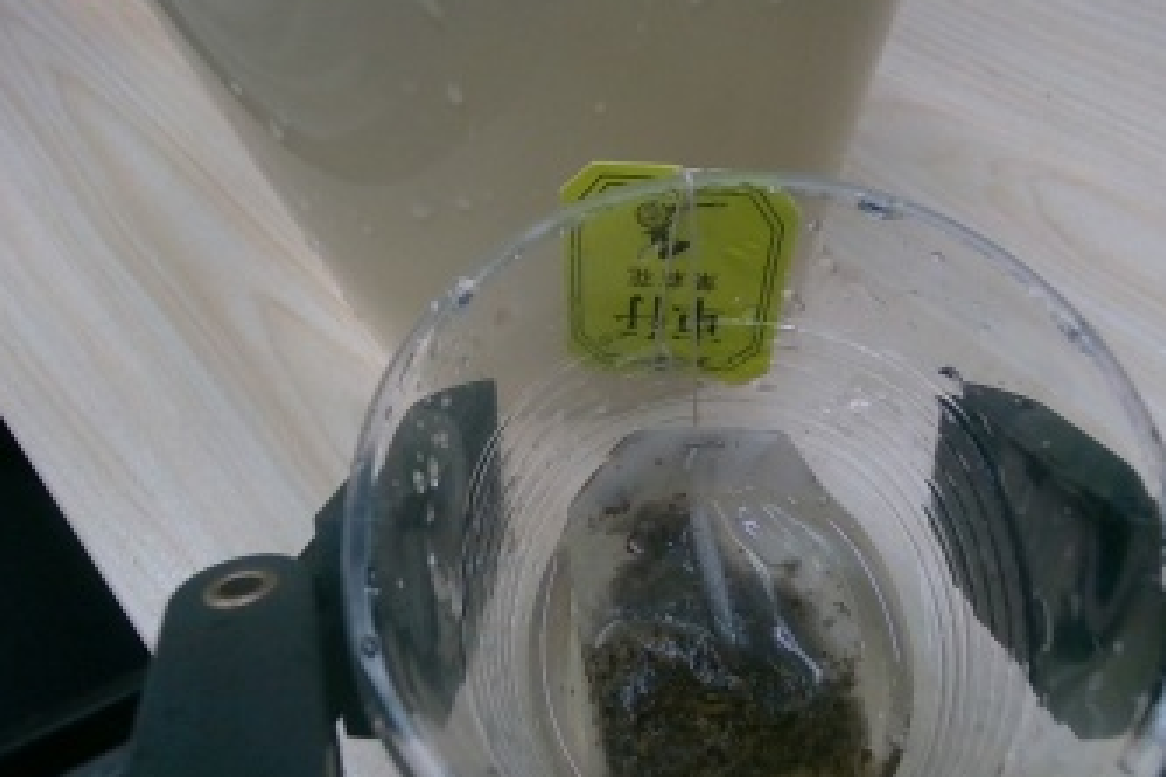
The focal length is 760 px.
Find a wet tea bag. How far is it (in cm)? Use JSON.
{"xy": [698, 519], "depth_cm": 15.7}
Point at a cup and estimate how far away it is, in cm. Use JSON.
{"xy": [768, 505], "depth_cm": 15.8}
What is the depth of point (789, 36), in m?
0.111
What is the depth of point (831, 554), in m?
0.148
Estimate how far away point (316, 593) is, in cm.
6.8
